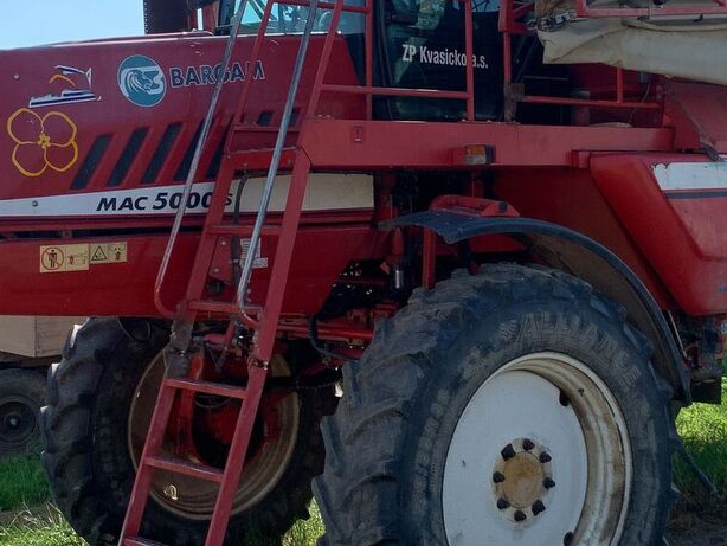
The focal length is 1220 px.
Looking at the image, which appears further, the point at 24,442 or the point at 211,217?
the point at 24,442

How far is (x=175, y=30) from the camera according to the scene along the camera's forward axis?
6.72 meters

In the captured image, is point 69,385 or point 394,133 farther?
point 69,385

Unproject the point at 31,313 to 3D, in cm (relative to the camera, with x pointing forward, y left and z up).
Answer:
(499, 132, -15)

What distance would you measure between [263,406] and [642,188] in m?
2.23

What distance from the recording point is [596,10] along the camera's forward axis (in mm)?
5175

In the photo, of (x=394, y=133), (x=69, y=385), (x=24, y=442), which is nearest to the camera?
(x=394, y=133)

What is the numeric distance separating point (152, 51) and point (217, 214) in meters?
0.74

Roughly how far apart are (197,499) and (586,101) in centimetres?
276

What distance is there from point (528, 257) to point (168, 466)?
1.97m

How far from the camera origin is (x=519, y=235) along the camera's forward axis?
17.9 ft

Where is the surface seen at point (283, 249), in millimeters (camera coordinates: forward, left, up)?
(4496, 289, 89)

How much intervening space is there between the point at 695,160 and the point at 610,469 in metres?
1.56

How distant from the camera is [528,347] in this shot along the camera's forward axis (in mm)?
4695

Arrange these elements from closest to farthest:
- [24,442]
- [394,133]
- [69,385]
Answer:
[394,133]
[69,385]
[24,442]

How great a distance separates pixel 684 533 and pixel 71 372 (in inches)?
136

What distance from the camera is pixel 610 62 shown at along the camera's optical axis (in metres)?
5.39

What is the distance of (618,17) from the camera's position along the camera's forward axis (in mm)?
5241

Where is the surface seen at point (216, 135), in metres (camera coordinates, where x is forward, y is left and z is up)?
(5.16, 0.62, 0.58)

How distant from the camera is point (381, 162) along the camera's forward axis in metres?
4.82

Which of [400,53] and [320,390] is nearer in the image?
[400,53]

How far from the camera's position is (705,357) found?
608cm

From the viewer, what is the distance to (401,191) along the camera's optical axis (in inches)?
219
